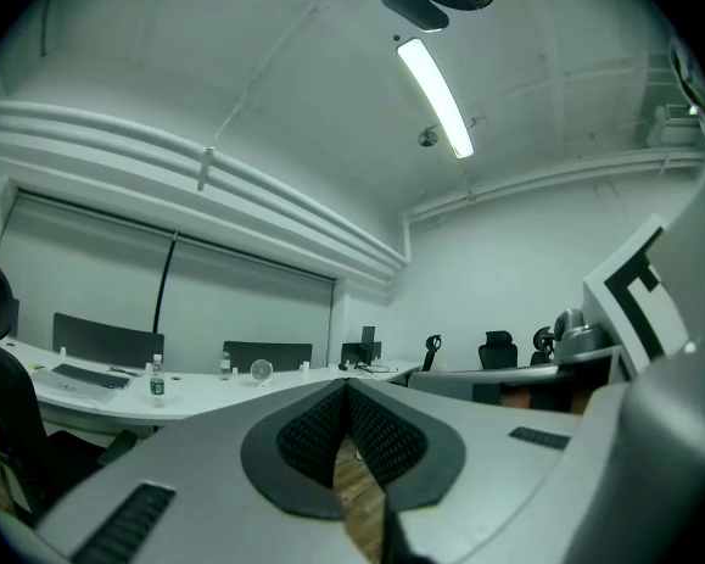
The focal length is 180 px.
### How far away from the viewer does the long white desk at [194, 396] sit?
0.64 meters

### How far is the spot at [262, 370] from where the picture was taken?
1.02 meters

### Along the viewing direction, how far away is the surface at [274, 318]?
1.69 meters

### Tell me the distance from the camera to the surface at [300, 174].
1.81 meters

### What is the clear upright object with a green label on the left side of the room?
A plastic water bottle

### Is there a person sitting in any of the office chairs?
No, nobody is sitting in the chairs that can be seen.

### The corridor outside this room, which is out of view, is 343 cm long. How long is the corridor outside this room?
The corridor outside this room is 343 cm long.

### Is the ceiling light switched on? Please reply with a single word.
Yes

